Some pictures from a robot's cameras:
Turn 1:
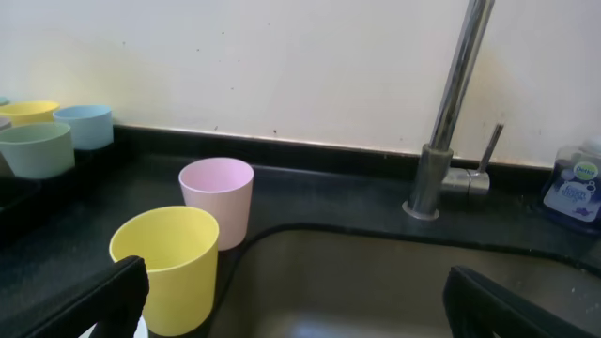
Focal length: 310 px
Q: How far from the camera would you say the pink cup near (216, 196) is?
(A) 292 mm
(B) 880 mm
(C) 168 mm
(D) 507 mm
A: A
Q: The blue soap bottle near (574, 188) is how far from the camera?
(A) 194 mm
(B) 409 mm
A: B
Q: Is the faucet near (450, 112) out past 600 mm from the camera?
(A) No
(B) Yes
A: A
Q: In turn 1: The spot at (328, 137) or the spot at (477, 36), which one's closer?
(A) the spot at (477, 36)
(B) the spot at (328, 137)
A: A
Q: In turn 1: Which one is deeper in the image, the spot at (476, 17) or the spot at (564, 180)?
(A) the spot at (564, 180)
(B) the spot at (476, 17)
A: A
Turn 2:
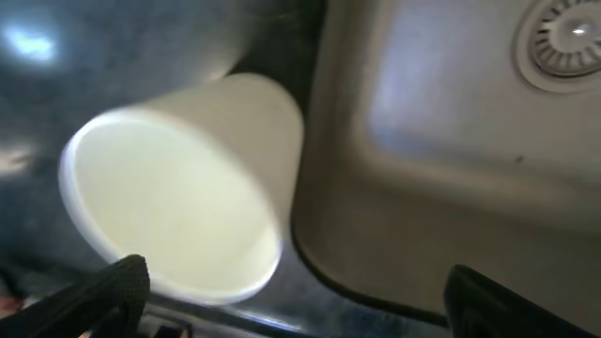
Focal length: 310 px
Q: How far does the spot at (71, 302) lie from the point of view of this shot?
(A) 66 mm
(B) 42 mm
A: A
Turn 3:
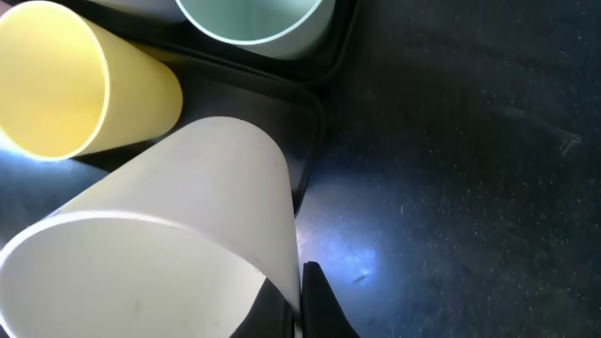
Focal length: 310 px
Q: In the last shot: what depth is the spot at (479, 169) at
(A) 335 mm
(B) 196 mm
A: B
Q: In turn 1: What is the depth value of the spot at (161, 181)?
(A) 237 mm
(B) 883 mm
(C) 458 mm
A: C
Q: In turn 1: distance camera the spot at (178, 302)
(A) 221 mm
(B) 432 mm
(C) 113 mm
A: A
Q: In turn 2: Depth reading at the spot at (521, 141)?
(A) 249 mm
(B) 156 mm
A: B
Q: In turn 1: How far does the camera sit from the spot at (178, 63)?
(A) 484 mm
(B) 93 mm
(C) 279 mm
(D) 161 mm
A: A
